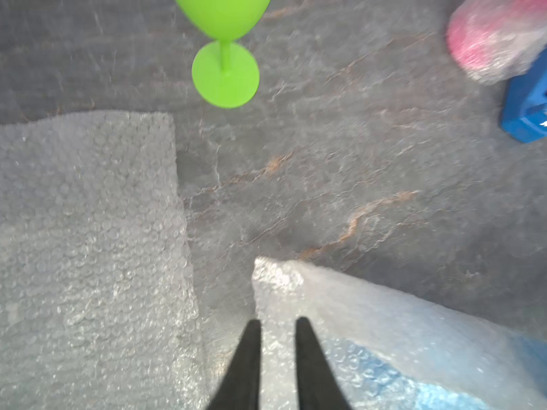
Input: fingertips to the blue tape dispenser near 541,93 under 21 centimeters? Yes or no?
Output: no
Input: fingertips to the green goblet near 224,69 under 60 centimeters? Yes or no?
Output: yes
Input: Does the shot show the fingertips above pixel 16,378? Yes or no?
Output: yes
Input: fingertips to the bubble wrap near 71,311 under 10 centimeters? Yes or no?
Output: no
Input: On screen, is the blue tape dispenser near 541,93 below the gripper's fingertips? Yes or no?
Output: no
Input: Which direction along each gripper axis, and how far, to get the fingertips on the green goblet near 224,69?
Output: 5.4 centimeters left, then 9.6 centimeters up, then 22.9 centimeters forward
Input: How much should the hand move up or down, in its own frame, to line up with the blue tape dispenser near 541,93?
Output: 7.3 centimeters up
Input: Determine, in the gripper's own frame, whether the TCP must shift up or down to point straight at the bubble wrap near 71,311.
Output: down
